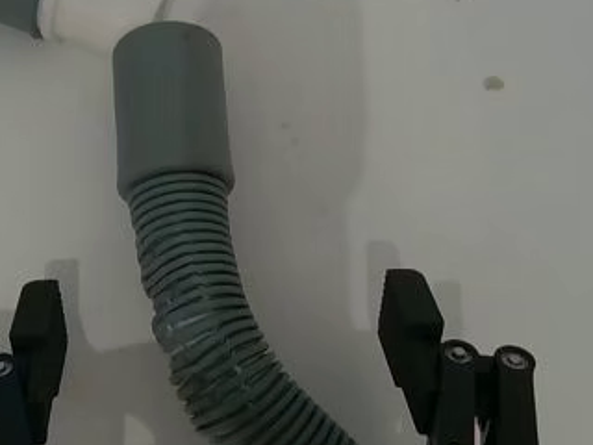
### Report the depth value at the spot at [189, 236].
Roughly 0.135 m.

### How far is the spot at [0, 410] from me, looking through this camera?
The depth is 0.133 m.

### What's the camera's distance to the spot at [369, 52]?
Looks like 0.179 m.

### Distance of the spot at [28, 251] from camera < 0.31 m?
Yes

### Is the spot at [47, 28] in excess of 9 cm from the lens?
Yes

